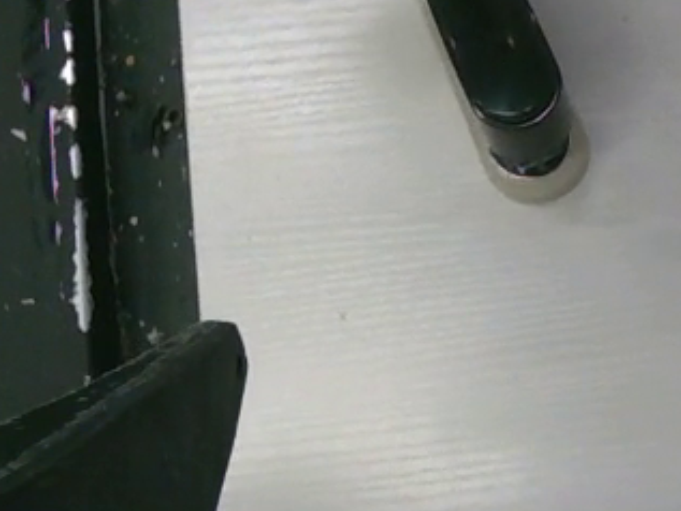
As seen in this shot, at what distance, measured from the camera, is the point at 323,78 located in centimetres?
34.0

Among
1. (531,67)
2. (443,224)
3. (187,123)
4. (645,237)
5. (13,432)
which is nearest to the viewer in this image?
(13,432)

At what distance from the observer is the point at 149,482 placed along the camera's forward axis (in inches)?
4.68

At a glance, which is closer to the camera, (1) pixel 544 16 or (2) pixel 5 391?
(1) pixel 544 16

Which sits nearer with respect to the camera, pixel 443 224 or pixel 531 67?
pixel 531 67

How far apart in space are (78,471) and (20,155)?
0.940ft

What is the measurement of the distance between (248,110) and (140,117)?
0.049 meters

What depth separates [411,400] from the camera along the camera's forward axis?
0.322 m

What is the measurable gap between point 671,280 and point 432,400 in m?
0.091

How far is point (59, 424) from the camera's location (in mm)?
107

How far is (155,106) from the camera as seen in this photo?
37.0 centimetres

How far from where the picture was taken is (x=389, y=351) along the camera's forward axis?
12.80 inches

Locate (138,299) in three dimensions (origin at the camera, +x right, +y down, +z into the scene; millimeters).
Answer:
(-73, 16, 366)

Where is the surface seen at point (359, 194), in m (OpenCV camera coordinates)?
(0.008, -0.022, 0.333)

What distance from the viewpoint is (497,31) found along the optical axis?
0.255 meters

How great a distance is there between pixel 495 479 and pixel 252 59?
173 mm

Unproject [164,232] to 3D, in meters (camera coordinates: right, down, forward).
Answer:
(-0.063, -0.009, 0.365)

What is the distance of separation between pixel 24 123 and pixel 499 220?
181 mm

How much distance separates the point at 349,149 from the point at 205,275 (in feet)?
0.225

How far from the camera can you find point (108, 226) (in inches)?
14.51

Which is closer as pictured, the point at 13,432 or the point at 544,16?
the point at 13,432

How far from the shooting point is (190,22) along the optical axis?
0.356 metres

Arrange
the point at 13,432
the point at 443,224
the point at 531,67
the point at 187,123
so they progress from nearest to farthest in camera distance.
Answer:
the point at 13,432 < the point at 531,67 < the point at 443,224 < the point at 187,123
